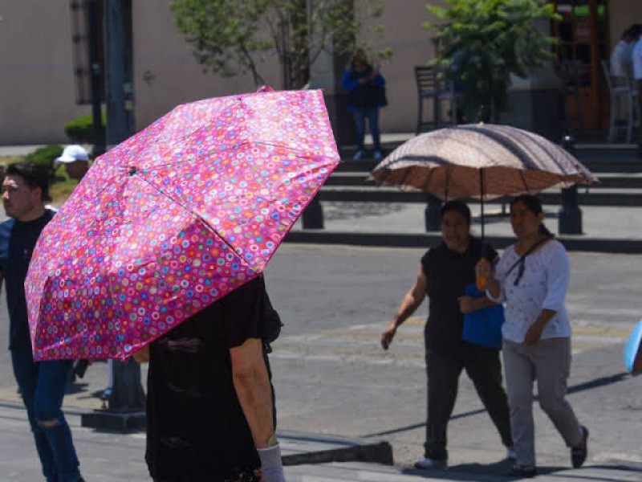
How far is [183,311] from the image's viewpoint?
13.3 feet

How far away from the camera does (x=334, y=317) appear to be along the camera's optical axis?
1303 centimetres

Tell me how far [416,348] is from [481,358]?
11.5 ft

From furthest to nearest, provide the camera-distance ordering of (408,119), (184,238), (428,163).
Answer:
1. (408,119)
2. (428,163)
3. (184,238)

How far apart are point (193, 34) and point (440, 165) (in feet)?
48.1

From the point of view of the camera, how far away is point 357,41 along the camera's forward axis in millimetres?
24094

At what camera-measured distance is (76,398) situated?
10.2 m

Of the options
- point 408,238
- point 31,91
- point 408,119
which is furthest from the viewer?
point 31,91

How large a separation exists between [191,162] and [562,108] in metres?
15.5

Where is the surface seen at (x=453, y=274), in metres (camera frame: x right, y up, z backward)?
(0.76, -0.19, -7.91)

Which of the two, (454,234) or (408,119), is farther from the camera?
(408,119)

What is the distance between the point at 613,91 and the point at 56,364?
1740cm

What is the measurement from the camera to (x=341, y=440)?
8023 millimetres

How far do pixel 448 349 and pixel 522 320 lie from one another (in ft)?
1.78

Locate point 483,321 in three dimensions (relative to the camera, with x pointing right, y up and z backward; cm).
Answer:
(92, -46, -781)

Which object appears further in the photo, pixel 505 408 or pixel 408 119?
pixel 408 119

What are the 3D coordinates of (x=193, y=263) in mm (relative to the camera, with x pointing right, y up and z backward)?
(-375, -67, -4051)

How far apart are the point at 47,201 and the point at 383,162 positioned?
218cm

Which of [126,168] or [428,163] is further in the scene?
[428,163]

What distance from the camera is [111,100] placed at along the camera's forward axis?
895cm

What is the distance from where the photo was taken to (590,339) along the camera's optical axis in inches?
445

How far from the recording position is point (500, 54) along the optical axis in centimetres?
1962

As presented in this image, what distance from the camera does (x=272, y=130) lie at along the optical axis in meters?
4.36
